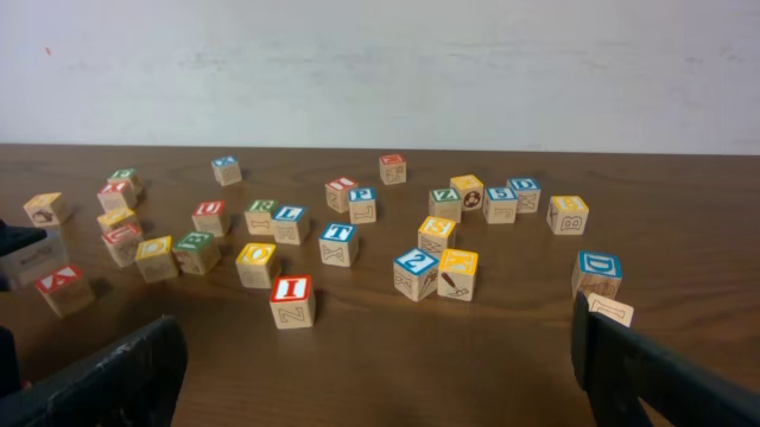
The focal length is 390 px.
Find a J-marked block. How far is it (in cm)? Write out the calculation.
Location: (457, 267)
Edges: (453, 297), (460, 251)
Apparent size = √((460 - 453)² + (297 - 251)²) = 47 px
Actual size ≈ 4.0 cm
Distance from the camera = focal length × actual size / apparent size = 390 × 4.0 / 47 = 33.2 cm
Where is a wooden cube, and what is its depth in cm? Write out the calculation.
Location: (291, 301)
Edges: (291, 277), (294, 328)
Apparent size = √((294 - 291)² + (328 - 277)²) = 51 px
Actual size ≈ 4.0 cm
Distance from the camera = focal length × actual size / apparent size = 390 × 4.0 / 51 = 30.6 cm
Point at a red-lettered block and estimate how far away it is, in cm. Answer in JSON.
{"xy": [64, 288], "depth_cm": 32.9}
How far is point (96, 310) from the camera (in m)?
0.342
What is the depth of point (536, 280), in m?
0.345
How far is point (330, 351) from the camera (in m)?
0.291
